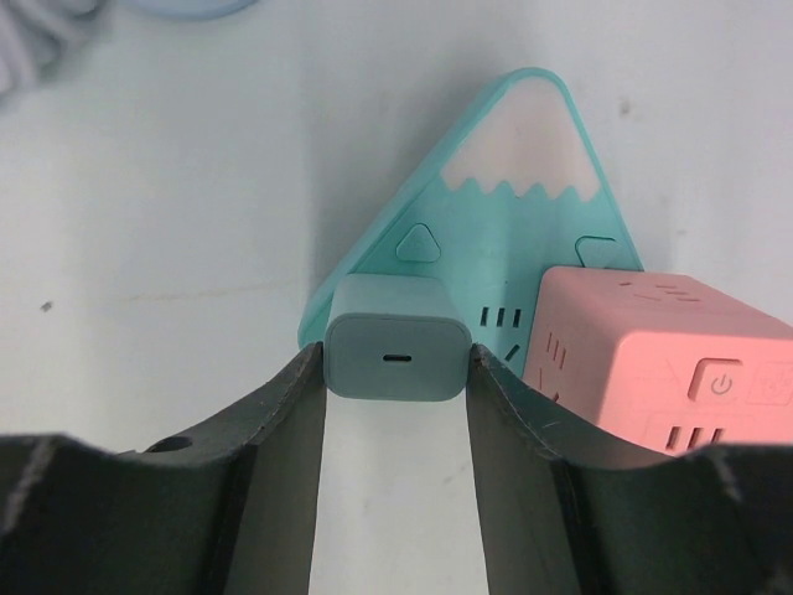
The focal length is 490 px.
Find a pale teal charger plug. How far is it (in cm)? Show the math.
Position in the image: (398, 337)
Edge pixels: (325, 334), (471, 341)
Apparent size = sqrt((471 - 325)^2 + (341 - 334)^2) = 146 px
Real size ≈ 4.2 cm
Distance from the camera = focal length * real size / apparent size = 490 * 4.2 / 146 = 14.1 cm
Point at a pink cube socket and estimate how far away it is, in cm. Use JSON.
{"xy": [670, 365], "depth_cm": 13.1}
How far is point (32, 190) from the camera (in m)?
0.199
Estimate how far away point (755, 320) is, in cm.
14.2
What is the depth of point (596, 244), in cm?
17.5
